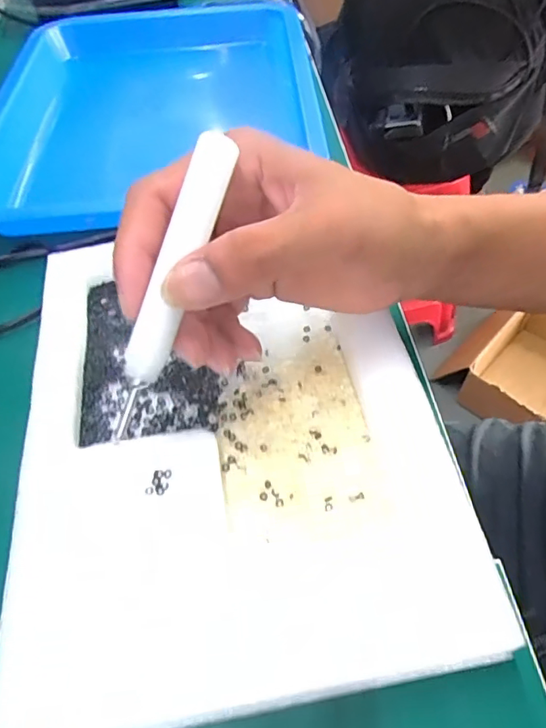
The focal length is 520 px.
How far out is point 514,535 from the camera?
424mm

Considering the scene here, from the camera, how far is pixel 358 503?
8.91 inches

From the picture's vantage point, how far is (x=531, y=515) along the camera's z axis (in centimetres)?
42.9

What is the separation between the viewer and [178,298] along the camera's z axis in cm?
18.3

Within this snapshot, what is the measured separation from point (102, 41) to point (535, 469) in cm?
59.3

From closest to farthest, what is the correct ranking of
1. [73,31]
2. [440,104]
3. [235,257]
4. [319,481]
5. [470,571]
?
1. [235,257]
2. [470,571]
3. [319,481]
4. [73,31]
5. [440,104]

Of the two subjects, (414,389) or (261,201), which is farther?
(414,389)

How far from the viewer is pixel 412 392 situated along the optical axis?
24.3 centimetres

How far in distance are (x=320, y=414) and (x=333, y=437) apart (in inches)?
0.55

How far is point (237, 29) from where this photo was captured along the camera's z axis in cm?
53.4

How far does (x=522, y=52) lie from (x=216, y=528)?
750 mm

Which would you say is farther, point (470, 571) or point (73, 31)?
point (73, 31)

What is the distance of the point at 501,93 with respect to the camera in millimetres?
688

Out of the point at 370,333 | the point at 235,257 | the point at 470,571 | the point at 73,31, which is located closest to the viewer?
the point at 235,257

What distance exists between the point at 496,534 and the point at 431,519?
0.834 feet

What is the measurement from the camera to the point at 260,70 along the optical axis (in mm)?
576

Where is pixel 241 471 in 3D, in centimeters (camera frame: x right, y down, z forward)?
(-1.5, 4.9, 23.7)

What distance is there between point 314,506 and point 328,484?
0.040 ft

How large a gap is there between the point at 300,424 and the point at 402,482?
0.177 ft

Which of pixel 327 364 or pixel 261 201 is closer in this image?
pixel 261 201

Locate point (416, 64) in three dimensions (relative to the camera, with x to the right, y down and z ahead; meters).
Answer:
(0.188, -0.394, 0.680)

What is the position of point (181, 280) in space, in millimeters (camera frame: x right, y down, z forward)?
(-32, -29, 181)

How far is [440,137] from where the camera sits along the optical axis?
72.6 centimetres
